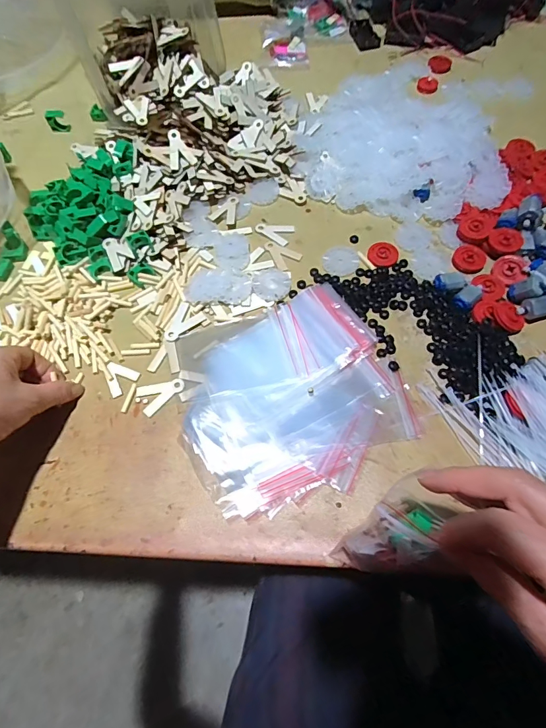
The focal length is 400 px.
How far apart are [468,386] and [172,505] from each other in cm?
27.8

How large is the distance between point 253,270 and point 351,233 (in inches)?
4.74

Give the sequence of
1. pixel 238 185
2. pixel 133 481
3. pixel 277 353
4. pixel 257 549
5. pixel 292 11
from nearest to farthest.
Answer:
pixel 257 549
pixel 133 481
pixel 277 353
pixel 238 185
pixel 292 11

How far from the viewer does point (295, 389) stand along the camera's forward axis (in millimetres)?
367

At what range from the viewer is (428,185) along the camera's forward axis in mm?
466

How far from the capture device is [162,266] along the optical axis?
44.4 cm

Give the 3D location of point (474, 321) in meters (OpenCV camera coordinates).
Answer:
(0.194, -0.041, 0.393)

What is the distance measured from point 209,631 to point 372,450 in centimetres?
78.5

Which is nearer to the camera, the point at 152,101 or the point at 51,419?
the point at 51,419

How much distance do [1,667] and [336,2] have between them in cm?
138.4

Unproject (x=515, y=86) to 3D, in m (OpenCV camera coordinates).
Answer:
(0.318, -0.365, 0.541)

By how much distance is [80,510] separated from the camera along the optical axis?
0.336 metres

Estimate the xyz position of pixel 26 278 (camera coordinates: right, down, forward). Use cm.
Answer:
(-27.6, -9.5, 45.0)

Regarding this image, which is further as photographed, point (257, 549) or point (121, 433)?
point (121, 433)

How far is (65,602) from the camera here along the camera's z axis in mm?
911

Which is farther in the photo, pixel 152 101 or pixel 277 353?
pixel 152 101

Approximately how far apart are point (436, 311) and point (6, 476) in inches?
16.87

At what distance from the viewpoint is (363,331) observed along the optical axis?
0.382 m

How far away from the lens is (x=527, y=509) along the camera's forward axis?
0.204 m

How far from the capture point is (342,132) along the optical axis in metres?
0.493

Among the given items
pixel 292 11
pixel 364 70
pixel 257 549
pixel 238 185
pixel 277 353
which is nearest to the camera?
pixel 257 549

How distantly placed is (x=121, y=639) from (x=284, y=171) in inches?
39.68

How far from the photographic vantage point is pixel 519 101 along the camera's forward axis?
1.842ft
